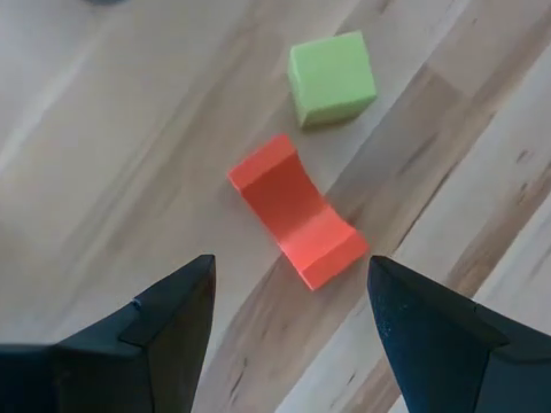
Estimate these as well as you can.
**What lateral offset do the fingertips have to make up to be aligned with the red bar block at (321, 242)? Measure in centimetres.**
1.5 cm to the right

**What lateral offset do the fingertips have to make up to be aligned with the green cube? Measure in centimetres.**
1.7 cm to the right

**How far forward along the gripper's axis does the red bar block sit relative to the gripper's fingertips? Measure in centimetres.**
5.0 cm

